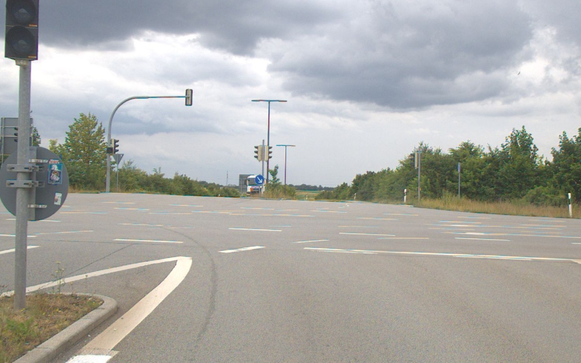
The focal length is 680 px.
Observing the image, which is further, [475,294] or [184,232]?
[184,232]

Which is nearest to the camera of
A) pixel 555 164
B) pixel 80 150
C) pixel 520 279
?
pixel 520 279

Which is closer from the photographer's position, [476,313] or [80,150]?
[476,313]

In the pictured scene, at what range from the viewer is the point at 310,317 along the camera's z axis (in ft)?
24.4

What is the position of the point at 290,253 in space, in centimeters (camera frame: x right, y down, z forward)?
(0, 132, 1300)

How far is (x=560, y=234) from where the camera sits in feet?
64.1

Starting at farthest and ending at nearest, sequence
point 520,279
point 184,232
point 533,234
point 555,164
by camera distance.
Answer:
point 555,164 > point 533,234 > point 184,232 > point 520,279

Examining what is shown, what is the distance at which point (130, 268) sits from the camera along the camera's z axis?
34.4ft

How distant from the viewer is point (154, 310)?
755cm

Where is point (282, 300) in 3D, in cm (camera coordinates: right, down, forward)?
(-9, 139, 837)

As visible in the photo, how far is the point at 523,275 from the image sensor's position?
11.1 m

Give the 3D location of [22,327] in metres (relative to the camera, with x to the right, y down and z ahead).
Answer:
(-2.24, 1.16, 5.77)

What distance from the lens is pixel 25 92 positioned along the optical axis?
694cm

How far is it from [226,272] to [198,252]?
7.97 feet

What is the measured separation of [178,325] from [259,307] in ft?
3.88

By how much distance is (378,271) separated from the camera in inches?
435

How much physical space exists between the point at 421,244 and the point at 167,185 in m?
53.7

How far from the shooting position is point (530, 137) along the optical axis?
47.1 meters

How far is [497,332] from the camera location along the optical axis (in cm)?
680

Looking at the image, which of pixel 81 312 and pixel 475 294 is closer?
pixel 81 312

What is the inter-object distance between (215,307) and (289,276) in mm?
2490

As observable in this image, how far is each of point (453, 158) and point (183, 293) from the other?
41909 mm

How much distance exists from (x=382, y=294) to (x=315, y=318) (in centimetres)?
180
